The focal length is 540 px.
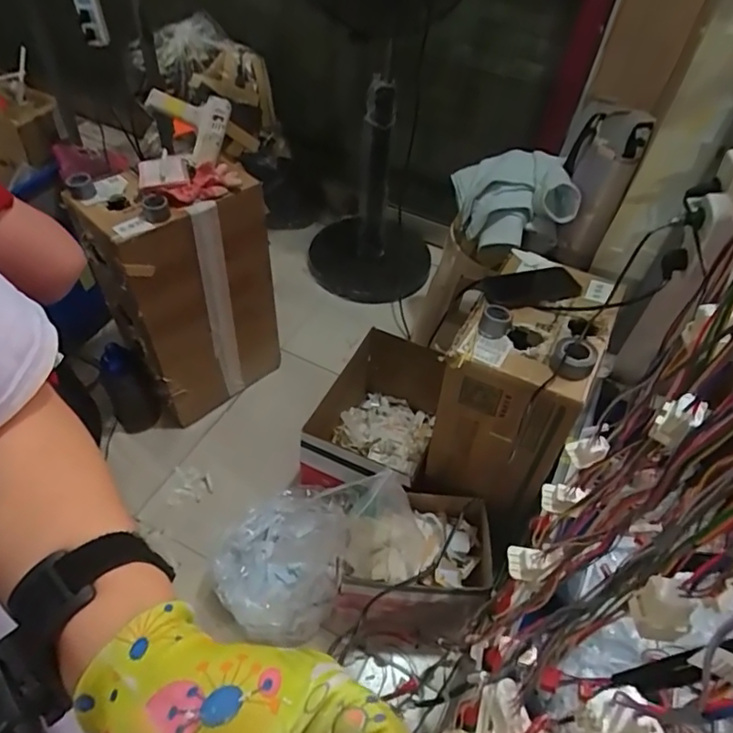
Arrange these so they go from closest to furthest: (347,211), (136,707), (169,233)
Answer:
(136,707) < (169,233) < (347,211)

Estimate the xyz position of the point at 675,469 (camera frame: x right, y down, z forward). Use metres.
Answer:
(0.181, 0.061, 0.320)

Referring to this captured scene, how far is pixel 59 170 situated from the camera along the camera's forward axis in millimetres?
1722

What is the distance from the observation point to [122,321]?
4.089ft

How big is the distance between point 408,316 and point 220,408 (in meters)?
0.652

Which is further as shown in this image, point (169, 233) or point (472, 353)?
point (169, 233)

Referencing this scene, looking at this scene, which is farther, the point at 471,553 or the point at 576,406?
the point at 471,553

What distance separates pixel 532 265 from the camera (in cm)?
106.5

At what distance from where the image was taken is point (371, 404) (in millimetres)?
1459

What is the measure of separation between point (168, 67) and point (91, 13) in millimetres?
297

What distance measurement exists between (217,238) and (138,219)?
165 mm

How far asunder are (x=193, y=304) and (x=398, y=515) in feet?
2.046

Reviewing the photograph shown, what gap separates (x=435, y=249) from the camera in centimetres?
210.7

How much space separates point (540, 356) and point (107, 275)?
2.877 feet

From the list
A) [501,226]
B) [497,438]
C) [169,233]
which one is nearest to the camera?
[497,438]

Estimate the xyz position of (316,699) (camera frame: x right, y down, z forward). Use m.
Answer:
(-0.019, 0.128, 0.209)

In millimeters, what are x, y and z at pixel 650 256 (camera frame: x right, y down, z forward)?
(543, -210, 1042)

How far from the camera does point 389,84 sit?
1.556 metres

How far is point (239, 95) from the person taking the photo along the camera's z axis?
68.33 inches

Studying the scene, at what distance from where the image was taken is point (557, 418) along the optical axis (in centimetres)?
84.4

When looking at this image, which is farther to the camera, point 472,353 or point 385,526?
point 385,526

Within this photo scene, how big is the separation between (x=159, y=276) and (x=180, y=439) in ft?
1.626

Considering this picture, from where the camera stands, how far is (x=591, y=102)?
5.718 ft
